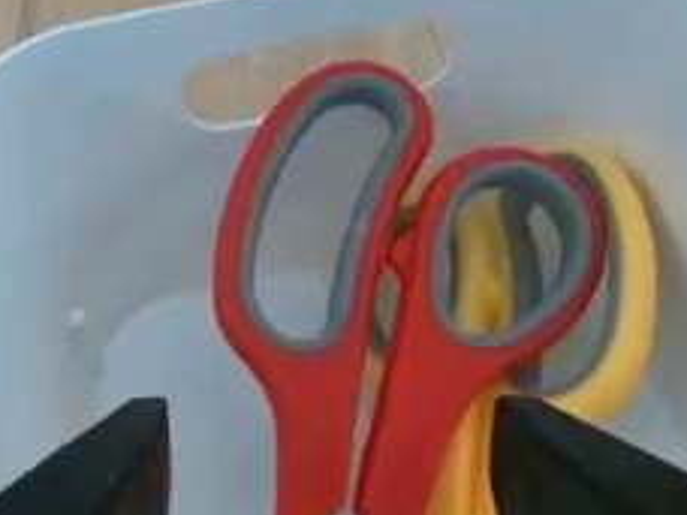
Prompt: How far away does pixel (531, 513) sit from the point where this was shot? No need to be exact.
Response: 10 cm

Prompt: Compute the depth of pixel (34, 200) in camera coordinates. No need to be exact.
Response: 19 cm

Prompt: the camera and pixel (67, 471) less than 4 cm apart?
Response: no

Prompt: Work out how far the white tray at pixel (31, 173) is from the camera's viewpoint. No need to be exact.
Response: 19 cm

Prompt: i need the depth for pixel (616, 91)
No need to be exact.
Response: 20 cm

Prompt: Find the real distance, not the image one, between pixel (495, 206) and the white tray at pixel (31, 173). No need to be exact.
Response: 9 cm

